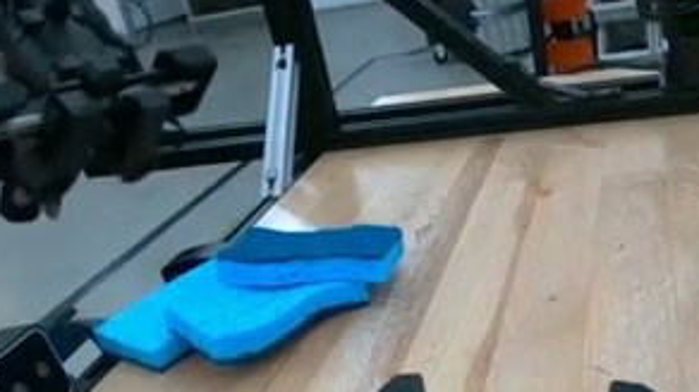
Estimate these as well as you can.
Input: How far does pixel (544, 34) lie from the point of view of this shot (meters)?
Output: In camera coordinates, pixel (544, 34) has a depth of 2.65 m.
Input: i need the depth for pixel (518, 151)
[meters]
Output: Pixel (518, 151) is at a depth of 0.67 m.
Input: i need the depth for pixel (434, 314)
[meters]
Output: Pixel (434, 314) is at a depth of 0.44 m.
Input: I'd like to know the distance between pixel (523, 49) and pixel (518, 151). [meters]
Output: The actual distance between pixel (523, 49) and pixel (518, 151) is close to 2.13 m.
